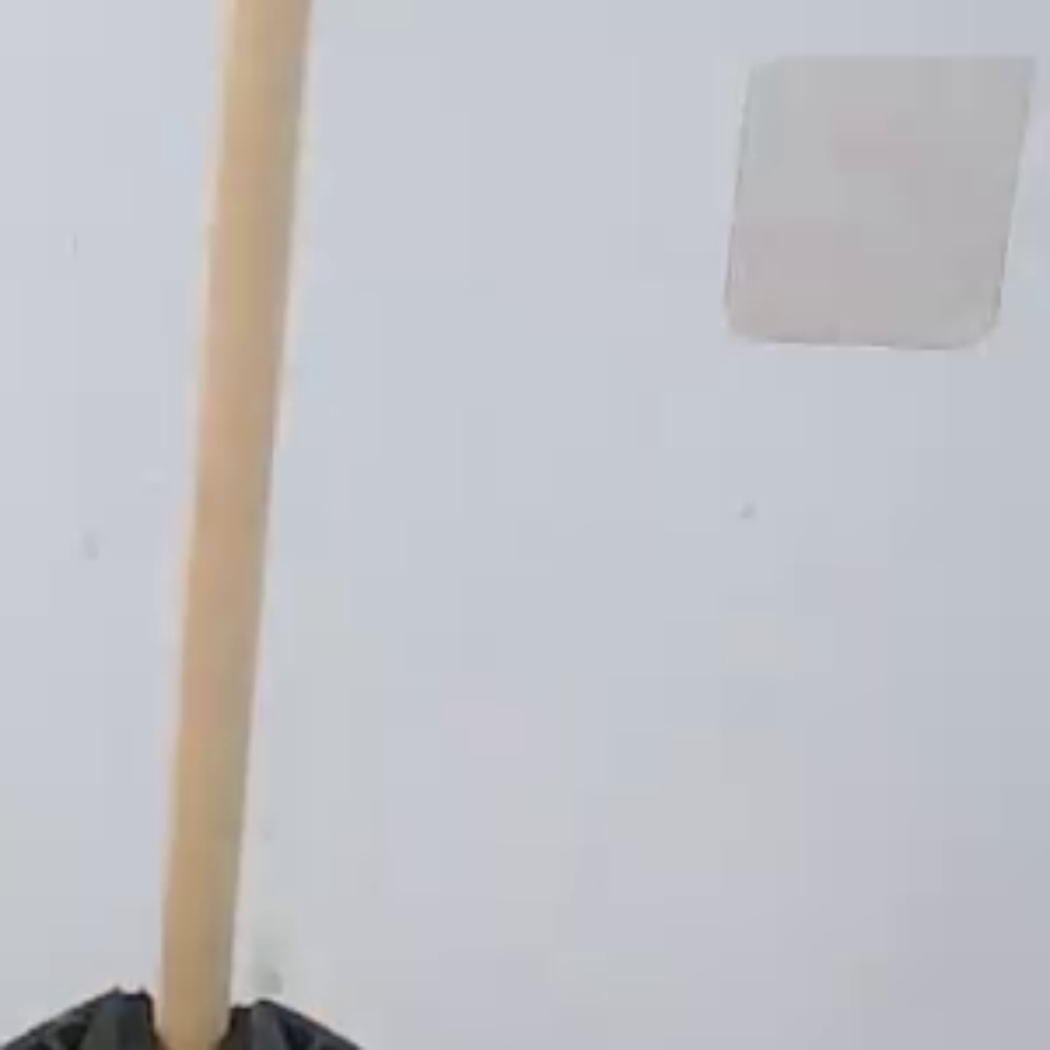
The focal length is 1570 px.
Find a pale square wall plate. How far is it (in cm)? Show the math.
Pixel: (876, 204)
Edges: (866, 345), (887, 59)
Apparent size = sqrt((887 - 866)^2 + (345 - 59)^2) = 287 px
Actual size ≈ 5.7 cm
Depth = focal length * actual size / apparent size = 1570 * 5.7 / 287 = 31.2 cm
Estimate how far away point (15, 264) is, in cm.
38.5
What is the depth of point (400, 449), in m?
0.372
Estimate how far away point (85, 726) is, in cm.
41.2
